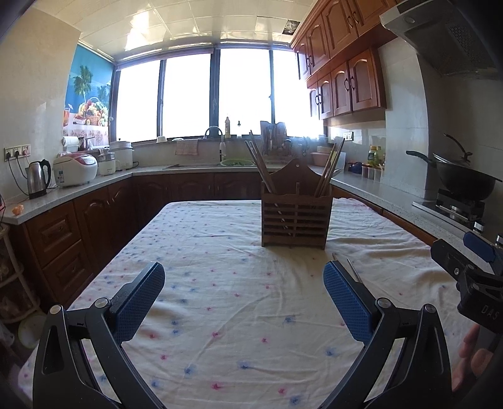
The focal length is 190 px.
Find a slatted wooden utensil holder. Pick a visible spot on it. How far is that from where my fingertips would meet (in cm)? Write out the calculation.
Where the fingertips would meet: at (241, 257), depth ≈ 13.1 cm
Slatted wooden utensil holder: at (295, 217), depth ≈ 38.1 cm
Ahead = object depth − fingertip depth = 38.1 − 13.1 = 25.0 cm
Right of the fingertips ≈ 10.9 cm
Down from the fingertips ≈ -1.2 cm
Distance = √(ahead² + right² + down²) = √(25.0² + 10.9² + (-1.2)²) = 27.3 cm
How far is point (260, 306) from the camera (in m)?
0.240
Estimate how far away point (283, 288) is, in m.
0.276
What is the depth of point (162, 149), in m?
1.920
